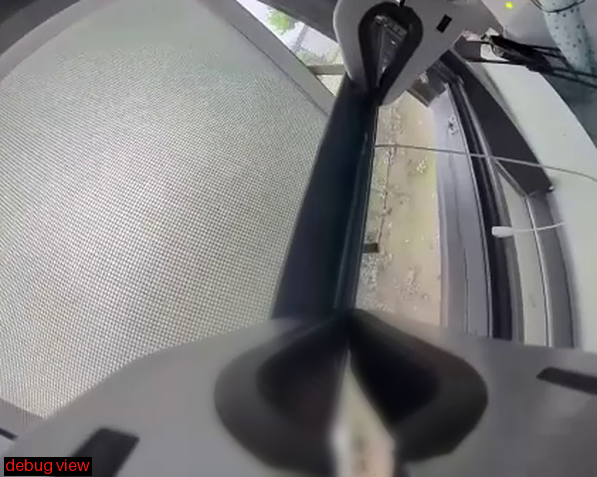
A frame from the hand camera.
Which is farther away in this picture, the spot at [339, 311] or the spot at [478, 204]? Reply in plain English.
Of the spot at [339, 311] and the spot at [478, 204], the one sitting further away is the spot at [478, 204].

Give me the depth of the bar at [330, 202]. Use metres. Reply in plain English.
From the viewpoint of this photo, the bar at [330, 202] is 0.128 m away.

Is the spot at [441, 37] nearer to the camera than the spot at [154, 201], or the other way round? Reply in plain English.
The nearer to the camera, of the spot at [154, 201] and the spot at [441, 37], is the spot at [441, 37].

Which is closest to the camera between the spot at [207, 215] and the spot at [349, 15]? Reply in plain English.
The nearer to the camera, of the spot at [207, 215] and the spot at [349, 15], is the spot at [349, 15].

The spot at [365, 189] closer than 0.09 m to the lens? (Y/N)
N

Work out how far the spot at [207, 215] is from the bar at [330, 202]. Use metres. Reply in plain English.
Measured point to point, the spot at [207, 215] and the bar at [330, 202] are 0.264 m apart.

